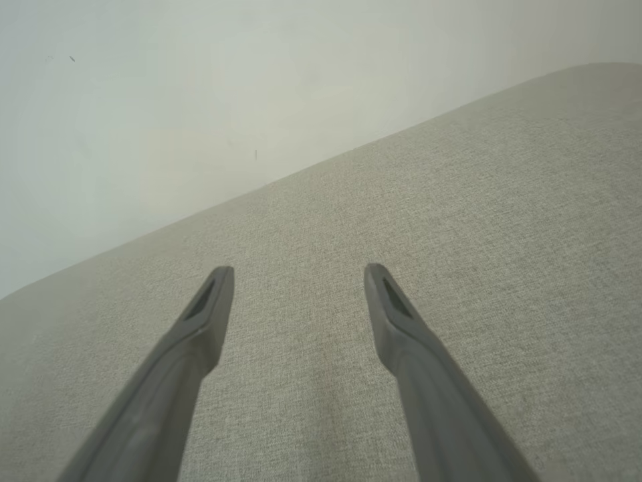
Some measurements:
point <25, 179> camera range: 0.61 m
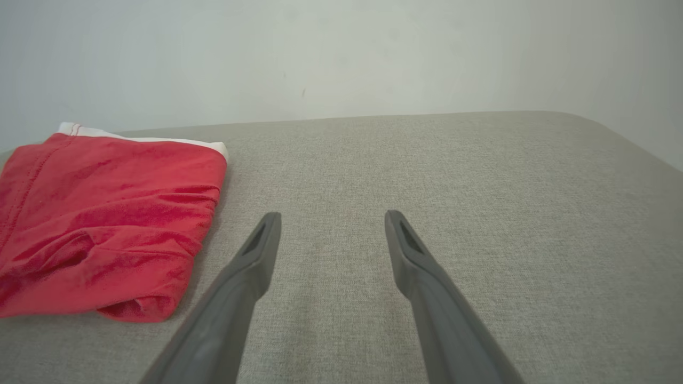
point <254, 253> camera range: 0.09 m
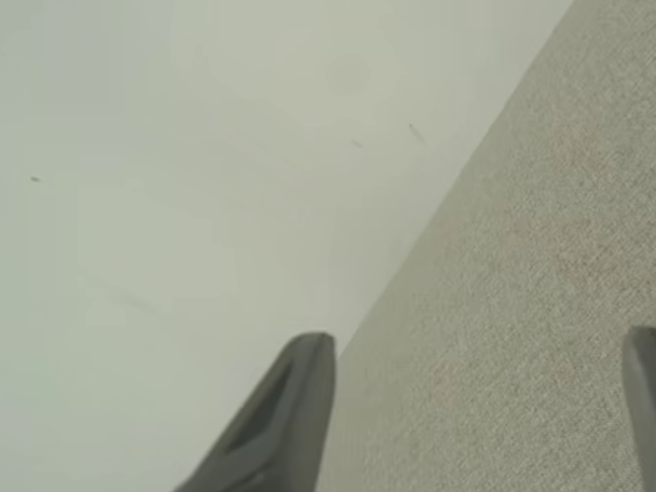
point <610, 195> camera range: 0.25 m
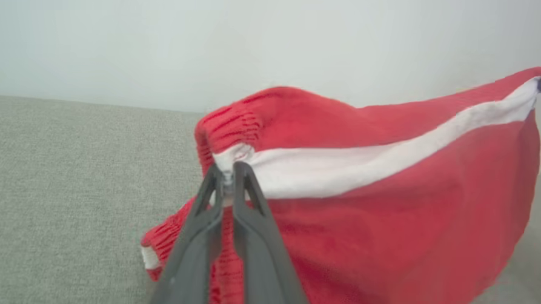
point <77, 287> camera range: 0.15 m
